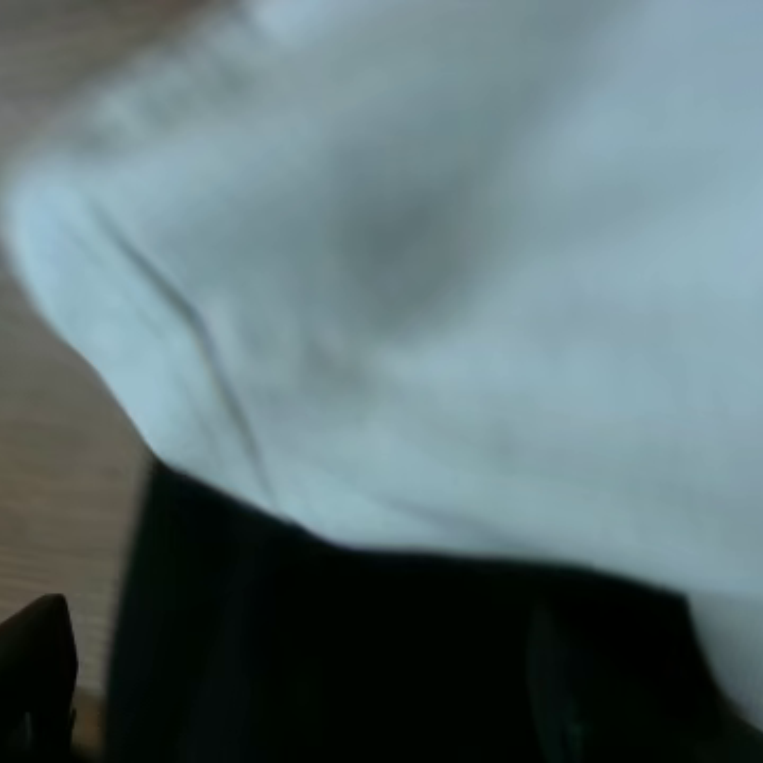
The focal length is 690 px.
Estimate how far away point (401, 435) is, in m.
0.12
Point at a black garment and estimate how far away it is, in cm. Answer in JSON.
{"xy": [310, 649], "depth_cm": 12.8}
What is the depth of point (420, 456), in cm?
11.4
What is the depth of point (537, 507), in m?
0.11
